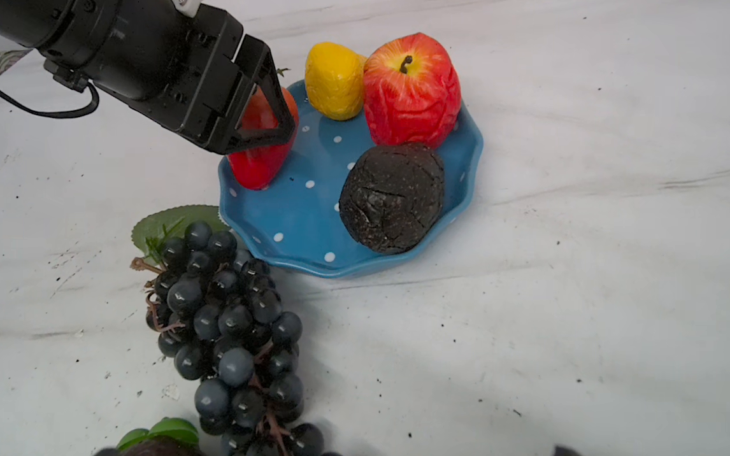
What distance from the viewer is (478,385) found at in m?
0.239

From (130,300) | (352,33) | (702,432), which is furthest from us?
(352,33)

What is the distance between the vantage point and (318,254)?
0.960ft

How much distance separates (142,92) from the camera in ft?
0.726

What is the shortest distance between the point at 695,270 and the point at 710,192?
59mm

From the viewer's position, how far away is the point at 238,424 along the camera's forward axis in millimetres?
209

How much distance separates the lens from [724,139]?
30.7cm

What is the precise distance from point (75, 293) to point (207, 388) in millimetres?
183

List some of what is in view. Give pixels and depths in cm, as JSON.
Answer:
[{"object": "strawberry", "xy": [256, 165], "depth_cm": 31.0}]

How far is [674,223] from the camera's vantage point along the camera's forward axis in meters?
0.277

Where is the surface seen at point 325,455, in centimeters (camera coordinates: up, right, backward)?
(-10.3, -2.0, -20.4)

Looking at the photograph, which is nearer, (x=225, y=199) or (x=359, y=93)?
(x=225, y=199)

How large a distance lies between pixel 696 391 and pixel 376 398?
16.0 cm

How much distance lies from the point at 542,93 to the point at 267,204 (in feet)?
0.775

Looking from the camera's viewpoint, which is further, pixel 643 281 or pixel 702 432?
pixel 643 281

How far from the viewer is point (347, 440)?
23.1 centimetres

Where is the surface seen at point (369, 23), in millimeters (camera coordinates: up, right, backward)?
(202, 3, -461)

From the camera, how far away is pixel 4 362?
29.0 cm
